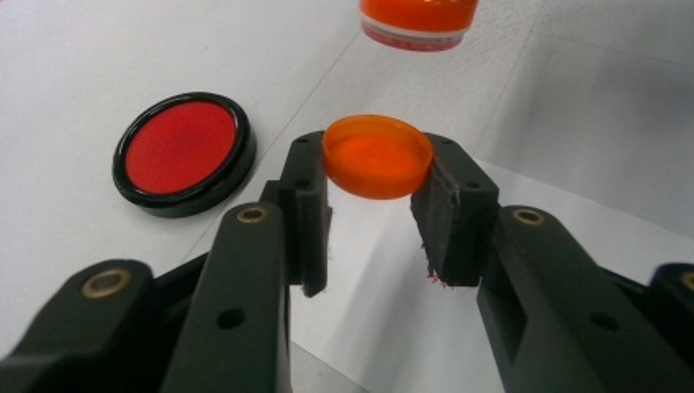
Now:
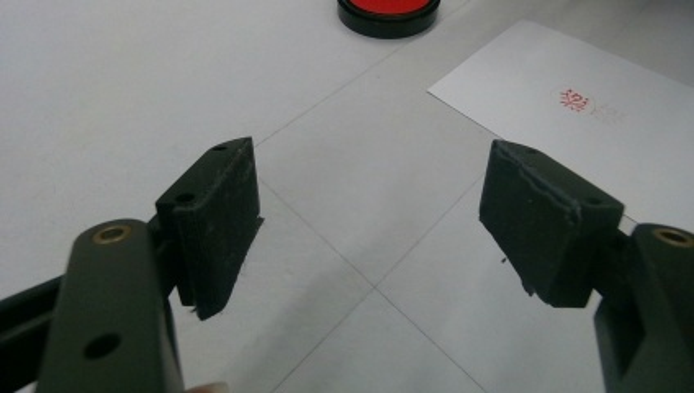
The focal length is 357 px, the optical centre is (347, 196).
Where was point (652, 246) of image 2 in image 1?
on the gripper
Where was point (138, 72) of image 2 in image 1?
out of view
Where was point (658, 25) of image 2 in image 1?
[537, 91]
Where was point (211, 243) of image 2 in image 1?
on the gripper
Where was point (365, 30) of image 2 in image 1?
[158, 214]
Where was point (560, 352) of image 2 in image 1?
out of view
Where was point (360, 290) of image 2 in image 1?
out of view
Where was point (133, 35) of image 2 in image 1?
out of view
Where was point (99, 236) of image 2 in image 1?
on the gripper
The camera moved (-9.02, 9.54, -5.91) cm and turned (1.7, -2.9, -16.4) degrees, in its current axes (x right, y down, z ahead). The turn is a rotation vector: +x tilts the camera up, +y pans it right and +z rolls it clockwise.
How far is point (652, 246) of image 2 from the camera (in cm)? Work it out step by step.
Match in image 1: it moves with the camera, so can't triangulate
Estimated depth ≈ 6.6 cm
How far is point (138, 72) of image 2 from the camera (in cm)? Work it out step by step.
Match in image 1: out of view, so can't triangulate
Estimated depth ≈ 21.3 cm
